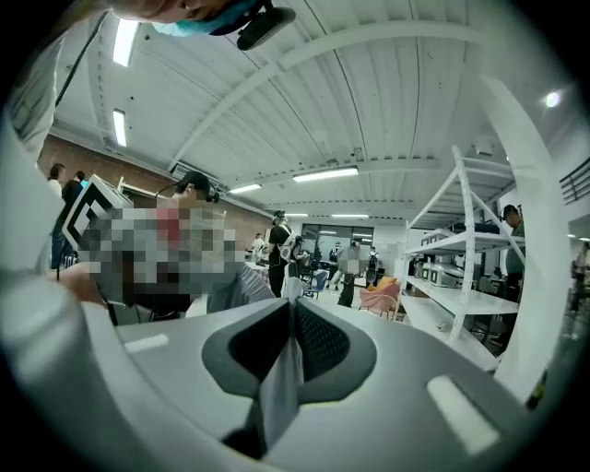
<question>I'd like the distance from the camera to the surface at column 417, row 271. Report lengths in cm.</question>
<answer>about 168 cm</answer>
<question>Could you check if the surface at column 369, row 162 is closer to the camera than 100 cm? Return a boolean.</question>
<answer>false</answer>
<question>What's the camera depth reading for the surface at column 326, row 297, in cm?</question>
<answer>about 357 cm</answer>
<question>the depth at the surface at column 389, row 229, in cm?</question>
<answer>about 456 cm</answer>
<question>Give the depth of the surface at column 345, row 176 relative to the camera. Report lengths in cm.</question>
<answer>about 281 cm</answer>
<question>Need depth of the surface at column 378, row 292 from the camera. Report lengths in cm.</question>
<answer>about 220 cm</answer>
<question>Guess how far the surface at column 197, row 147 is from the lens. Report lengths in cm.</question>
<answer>about 229 cm</answer>
